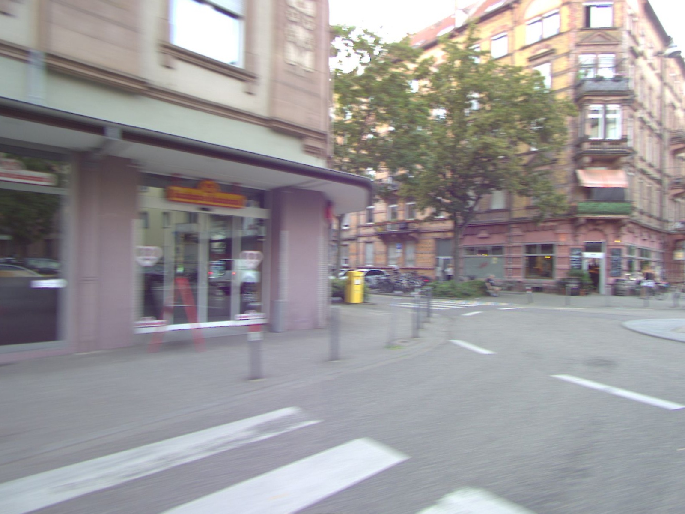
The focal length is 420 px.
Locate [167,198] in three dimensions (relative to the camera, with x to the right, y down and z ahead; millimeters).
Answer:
(-3289, -1059, 7827)

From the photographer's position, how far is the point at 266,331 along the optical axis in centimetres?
837

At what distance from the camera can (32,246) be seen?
1540 cm

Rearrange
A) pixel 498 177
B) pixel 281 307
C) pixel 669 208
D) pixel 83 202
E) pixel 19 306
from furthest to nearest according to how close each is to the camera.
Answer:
pixel 669 208 → pixel 498 177 → pixel 281 307 → pixel 83 202 → pixel 19 306

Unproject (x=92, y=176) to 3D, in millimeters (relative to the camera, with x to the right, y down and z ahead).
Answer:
(-3844, -1182, 6360)

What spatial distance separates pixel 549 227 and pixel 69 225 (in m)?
26.7

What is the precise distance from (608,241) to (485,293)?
346 inches

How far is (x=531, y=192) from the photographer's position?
77.4 ft

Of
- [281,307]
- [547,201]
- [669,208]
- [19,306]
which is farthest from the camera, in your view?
[669,208]

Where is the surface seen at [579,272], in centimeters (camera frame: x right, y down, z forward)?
(1372, 85, 2495)

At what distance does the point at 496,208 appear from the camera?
29331mm

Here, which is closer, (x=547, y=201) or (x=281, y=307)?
(x=281, y=307)

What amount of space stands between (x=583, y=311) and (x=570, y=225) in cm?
1364

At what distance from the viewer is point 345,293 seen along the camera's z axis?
16.8 meters

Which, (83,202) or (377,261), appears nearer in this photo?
(83,202)

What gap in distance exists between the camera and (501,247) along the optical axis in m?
29.0

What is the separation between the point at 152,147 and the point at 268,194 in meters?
2.99

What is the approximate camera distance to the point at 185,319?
8.09 meters

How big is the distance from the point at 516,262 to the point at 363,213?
14.9m

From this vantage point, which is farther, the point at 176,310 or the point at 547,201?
the point at 547,201

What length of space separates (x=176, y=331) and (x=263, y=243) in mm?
2573

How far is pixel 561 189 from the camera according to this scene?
22338 mm

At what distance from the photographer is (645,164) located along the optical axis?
31.0 meters
